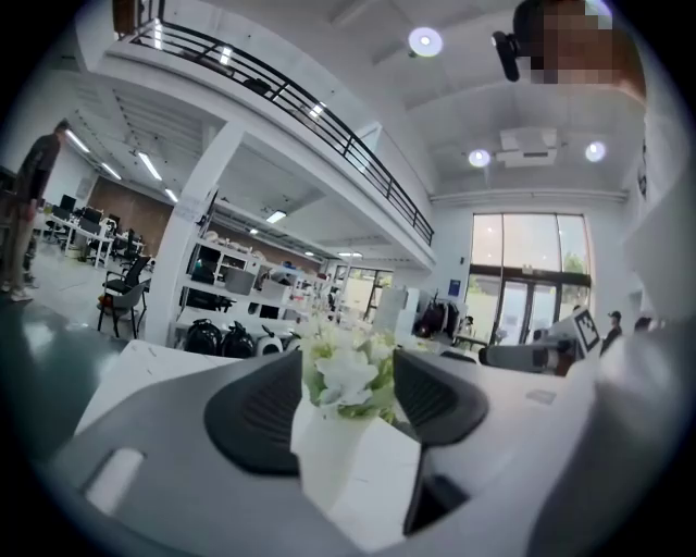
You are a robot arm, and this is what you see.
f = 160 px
the spot at pixel [210, 256] distance from viewpoint ... 14.1 feet
the spot at pixel [388, 163] depth from viewpoint ... 10.9 feet
distant one of the spot at pixel [450, 219], the spot at pixel [269, 208] ... the spot at pixel [450, 219]
the spot at pixel [450, 219] distance from the spot at pixel [388, 163] ... 9.2 feet
closer to camera (the spot at pixel [460, 236] vs the spot at pixel [365, 140]) ... the spot at pixel [365, 140]
